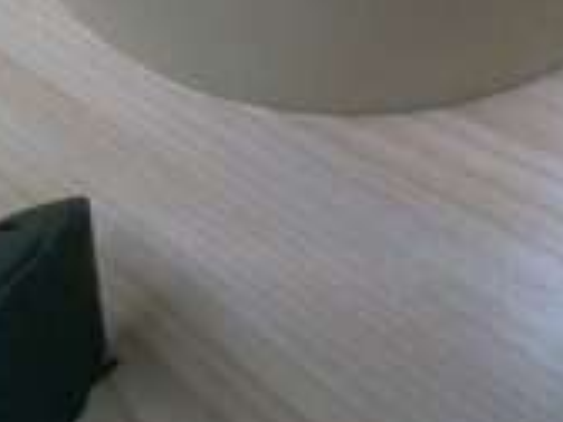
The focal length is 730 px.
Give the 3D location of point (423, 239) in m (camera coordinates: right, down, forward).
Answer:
(0.021, 0.004, 0.107)

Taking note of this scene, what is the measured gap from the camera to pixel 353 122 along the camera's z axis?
0.385 feet

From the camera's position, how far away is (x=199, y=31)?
0.106 metres

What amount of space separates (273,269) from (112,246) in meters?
0.024

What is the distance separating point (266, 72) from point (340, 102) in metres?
0.013

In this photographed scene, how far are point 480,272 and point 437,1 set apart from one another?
0.039 metres

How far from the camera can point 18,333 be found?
0.069 m

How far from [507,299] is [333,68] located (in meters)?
0.042

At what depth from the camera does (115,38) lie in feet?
0.400

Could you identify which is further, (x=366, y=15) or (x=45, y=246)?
(x=366, y=15)

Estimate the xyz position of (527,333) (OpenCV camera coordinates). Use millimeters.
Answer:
(35, 17, 100)

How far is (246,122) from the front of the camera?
0.119 metres

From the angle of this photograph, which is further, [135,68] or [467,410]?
[135,68]

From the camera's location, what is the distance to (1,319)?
6.6 cm

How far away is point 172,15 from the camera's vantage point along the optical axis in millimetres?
105

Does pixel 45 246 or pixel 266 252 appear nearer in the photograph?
pixel 45 246

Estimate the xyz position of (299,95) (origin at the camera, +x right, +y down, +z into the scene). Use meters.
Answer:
(0.003, -0.018, 0.114)

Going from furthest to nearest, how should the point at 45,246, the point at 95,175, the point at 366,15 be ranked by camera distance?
1. the point at 95,175
2. the point at 366,15
3. the point at 45,246

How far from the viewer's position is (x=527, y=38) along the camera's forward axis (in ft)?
0.346

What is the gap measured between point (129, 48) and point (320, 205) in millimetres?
42

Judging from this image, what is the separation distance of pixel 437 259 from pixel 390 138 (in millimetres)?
22

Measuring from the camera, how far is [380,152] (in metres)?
0.114

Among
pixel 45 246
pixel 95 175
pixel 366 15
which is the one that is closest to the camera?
pixel 45 246
